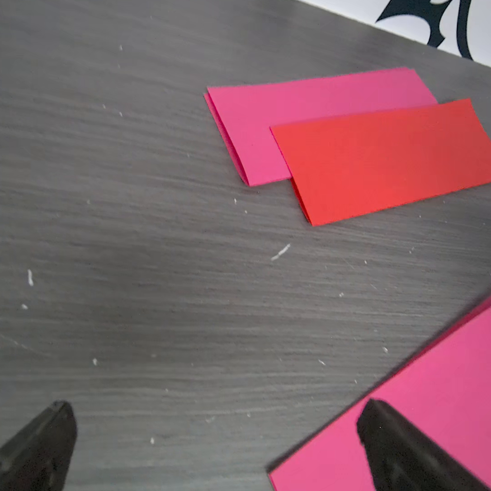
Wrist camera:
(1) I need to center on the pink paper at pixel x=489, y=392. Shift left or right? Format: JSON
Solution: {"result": "right"}
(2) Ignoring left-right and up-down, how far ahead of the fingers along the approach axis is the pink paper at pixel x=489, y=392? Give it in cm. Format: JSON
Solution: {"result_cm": 11.6}
